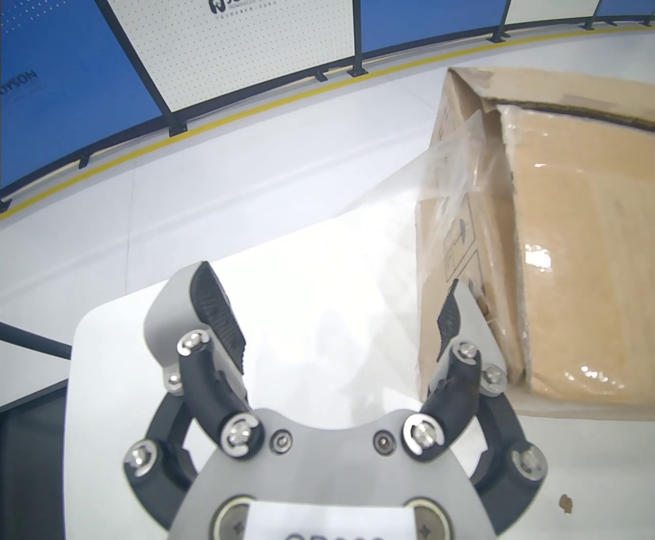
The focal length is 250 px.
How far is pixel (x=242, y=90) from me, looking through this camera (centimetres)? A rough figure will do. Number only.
173
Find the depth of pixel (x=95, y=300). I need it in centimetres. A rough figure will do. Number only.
107
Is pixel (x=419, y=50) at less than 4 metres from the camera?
yes
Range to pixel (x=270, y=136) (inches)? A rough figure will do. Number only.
62
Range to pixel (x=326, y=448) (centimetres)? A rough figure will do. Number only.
6
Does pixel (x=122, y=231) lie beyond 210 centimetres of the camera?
no
